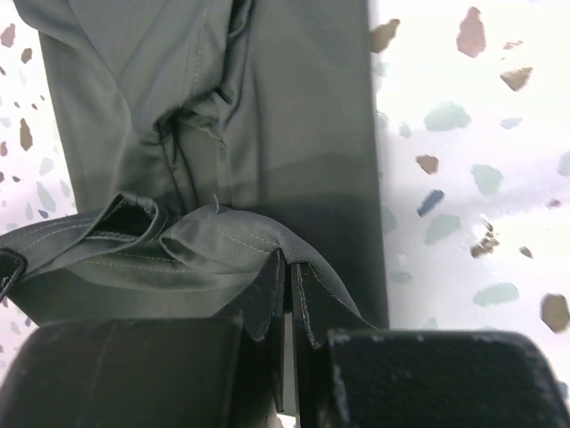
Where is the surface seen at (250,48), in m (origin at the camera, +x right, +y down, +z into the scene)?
(-0.023, -0.093, 0.190)

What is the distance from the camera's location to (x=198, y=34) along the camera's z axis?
17.6 cm

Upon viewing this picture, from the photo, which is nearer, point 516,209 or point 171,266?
point 516,209

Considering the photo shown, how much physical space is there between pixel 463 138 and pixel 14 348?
0.448 metres

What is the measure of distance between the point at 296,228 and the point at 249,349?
15.7cm

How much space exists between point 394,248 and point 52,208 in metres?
0.269

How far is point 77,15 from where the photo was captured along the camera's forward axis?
206 mm

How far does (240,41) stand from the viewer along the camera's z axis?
18.5cm

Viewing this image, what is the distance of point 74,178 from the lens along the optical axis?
260 mm

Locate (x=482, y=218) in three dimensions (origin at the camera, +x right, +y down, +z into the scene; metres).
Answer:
(0.094, -0.001, 0.171)

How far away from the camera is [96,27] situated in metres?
0.204

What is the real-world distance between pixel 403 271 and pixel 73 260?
6.91 inches

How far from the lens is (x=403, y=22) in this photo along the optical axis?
16.2cm

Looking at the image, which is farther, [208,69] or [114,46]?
[114,46]

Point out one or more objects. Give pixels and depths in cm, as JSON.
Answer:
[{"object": "cloth", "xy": [215, 245], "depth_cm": 16.4}]

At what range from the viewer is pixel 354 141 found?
0.593ft

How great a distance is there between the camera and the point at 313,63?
0.181 metres

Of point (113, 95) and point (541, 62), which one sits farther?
point (113, 95)
